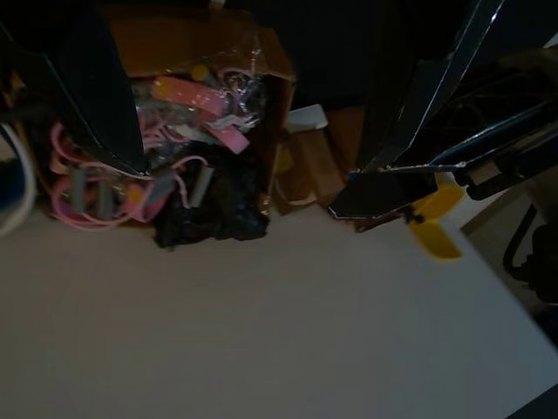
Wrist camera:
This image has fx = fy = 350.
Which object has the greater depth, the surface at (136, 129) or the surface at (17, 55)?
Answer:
Checking the surface at (136, 129) against the surface at (17, 55), the farther from the camera turns out to be the surface at (136, 129).
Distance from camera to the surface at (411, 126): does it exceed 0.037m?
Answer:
yep
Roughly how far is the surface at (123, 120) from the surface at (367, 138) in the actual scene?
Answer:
The distance of the surface at (123, 120) from the surface at (367, 138) is about 0.066m.
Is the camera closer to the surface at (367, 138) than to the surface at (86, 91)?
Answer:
nope
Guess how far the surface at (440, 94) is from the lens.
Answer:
The surface at (440, 94) appears at a camera distance of 0.072m.
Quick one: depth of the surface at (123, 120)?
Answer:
The camera sees the surface at (123, 120) at a depth of 0.093m.
